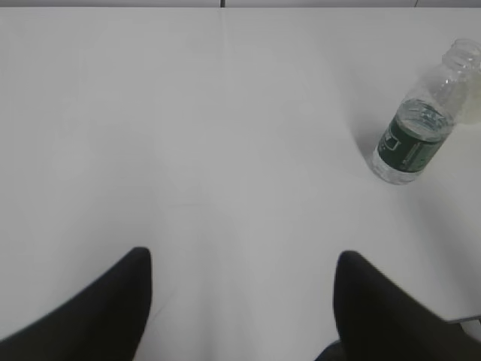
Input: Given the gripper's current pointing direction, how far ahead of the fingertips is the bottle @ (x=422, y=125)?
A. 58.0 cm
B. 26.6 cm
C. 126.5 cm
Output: B. 26.6 cm
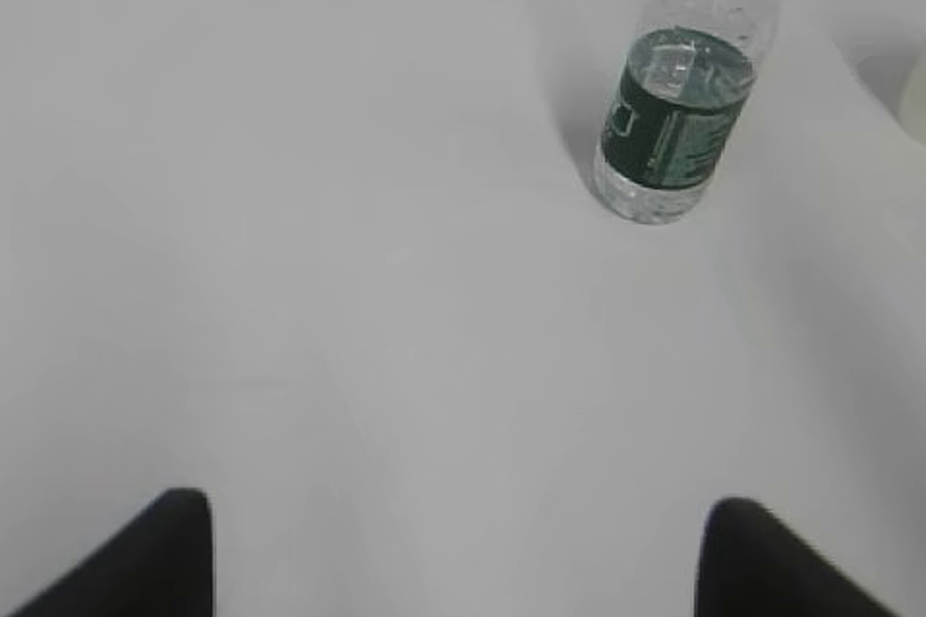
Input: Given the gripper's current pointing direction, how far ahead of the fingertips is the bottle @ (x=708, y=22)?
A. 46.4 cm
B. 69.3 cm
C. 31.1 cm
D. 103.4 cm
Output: C. 31.1 cm
